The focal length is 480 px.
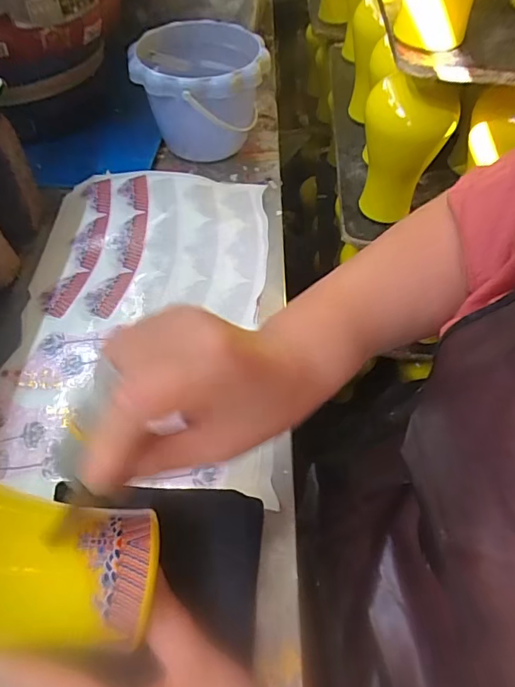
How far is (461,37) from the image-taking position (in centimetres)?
47.5

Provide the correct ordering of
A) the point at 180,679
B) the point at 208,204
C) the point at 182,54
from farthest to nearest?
1. the point at 182,54
2. the point at 208,204
3. the point at 180,679

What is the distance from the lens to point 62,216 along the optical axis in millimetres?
546

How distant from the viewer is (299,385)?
0.257 meters

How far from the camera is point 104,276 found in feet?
1.618

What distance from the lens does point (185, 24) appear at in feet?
1.959

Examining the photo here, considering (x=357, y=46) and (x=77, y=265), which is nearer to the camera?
(x=77, y=265)

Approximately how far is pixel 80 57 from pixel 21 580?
1.866ft

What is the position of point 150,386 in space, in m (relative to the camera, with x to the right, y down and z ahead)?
(-0.044, 0.017, 0.196)

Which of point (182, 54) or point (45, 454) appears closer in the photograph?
point (45, 454)

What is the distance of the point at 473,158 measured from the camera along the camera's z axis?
23.95 inches

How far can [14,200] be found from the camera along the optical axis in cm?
48.0

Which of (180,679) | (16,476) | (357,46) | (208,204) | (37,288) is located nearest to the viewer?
(180,679)

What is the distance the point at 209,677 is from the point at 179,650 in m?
0.018

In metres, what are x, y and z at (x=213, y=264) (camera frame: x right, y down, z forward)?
(-0.047, -0.083, 0.508)

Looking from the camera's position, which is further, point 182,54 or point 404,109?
point 182,54

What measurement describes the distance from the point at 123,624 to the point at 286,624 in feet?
0.441

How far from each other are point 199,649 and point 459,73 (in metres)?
0.499

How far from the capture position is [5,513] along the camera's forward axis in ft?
0.756

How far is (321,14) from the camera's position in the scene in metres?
1.178

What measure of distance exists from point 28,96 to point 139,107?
15.9cm

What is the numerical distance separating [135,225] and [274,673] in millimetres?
436

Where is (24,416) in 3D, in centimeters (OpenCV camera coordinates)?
(-19.1, 6.0, 39.6)
